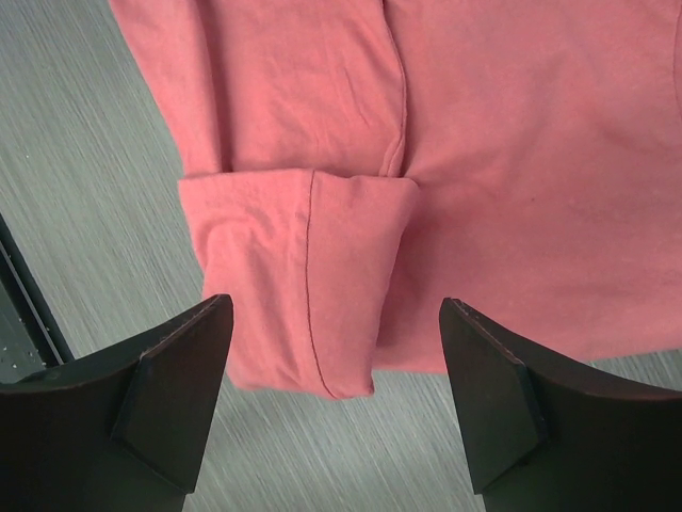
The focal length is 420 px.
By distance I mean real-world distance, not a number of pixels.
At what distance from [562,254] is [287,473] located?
0.25 m

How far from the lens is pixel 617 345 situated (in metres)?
0.23

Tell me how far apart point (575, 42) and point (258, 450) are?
0.34 metres

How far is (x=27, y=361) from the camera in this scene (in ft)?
1.25

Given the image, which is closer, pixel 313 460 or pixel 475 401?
pixel 475 401

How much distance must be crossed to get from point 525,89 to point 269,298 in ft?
0.61

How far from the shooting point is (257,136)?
10.22 inches

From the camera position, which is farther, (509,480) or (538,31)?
(538,31)

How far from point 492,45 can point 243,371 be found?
23.7 centimetres

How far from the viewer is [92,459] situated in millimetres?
68

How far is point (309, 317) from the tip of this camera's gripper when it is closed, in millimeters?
84

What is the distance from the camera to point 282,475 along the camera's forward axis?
31.8 cm

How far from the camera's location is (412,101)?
24.1 centimetres

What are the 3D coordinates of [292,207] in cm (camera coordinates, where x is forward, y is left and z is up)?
(24.4, 2.9, 2.8)

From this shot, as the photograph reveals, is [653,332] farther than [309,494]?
No

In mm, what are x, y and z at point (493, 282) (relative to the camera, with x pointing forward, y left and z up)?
(246, -89, -16)

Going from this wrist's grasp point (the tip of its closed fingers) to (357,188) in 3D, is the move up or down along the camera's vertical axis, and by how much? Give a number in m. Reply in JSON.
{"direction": "up", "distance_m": 0.055}

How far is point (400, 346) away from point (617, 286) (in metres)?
0.13

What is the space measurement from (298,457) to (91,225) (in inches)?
9.58

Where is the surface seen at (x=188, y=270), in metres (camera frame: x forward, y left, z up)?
(0.310, 0.115, -0.011)

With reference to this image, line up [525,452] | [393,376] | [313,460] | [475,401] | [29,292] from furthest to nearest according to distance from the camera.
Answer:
[29,292] > [313,460] > [393,376] > [475,401] > [525,452]

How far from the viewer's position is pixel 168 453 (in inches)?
3.81

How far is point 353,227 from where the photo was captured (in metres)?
0.23

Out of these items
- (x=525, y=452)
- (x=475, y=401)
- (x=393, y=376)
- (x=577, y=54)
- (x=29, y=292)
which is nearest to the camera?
(x=525, y=452)

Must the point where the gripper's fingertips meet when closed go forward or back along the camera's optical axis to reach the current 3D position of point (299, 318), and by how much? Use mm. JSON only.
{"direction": "forward", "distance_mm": 85}

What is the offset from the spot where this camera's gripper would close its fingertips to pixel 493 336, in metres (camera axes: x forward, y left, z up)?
(-0.046, -0.041, -0.002)

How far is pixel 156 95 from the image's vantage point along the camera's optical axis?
0.28 m
